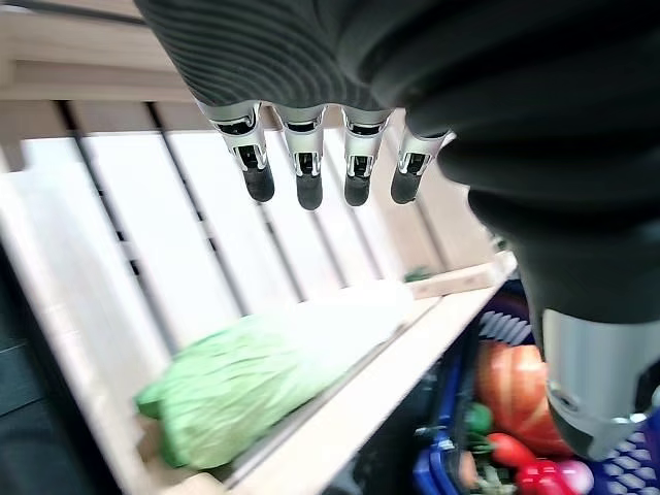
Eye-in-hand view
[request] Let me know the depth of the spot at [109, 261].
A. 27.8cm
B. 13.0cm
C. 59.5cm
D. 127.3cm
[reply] A. 27.8cm
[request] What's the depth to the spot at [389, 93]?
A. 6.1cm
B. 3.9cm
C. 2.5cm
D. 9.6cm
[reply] A. 6.1cm
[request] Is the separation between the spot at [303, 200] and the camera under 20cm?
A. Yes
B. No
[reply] A. Yes
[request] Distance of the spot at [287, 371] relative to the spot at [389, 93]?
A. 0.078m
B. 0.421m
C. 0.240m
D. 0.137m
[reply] C. 0.240m
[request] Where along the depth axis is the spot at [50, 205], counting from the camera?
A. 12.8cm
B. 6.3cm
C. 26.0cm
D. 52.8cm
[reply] C. 26.0cm
